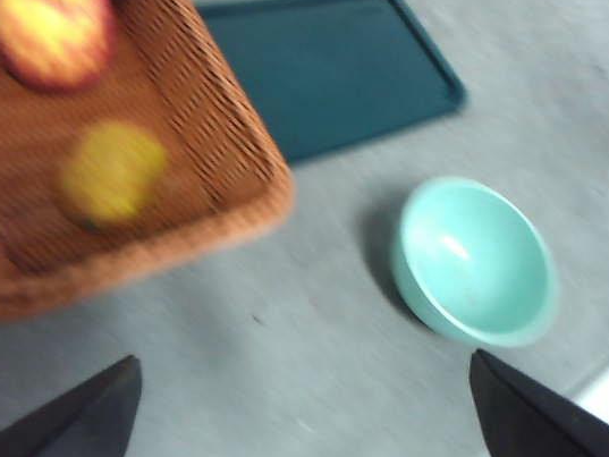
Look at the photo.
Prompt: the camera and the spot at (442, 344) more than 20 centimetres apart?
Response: Yes.

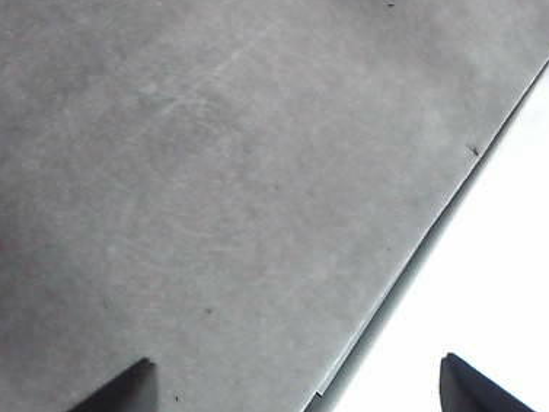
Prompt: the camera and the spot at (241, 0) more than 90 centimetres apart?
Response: No.

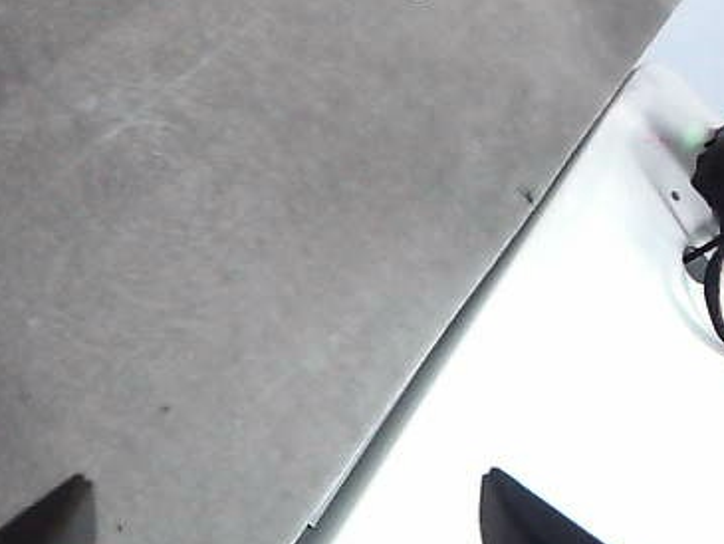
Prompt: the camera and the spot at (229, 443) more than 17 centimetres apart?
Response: Yes.

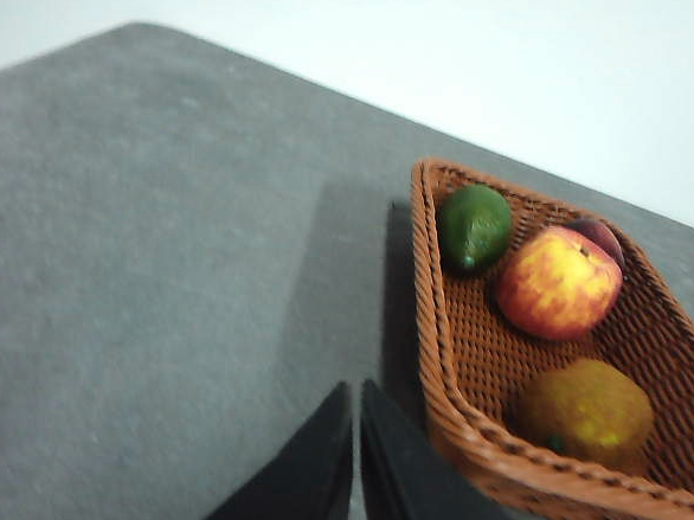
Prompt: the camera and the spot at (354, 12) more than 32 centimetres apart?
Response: Yes.

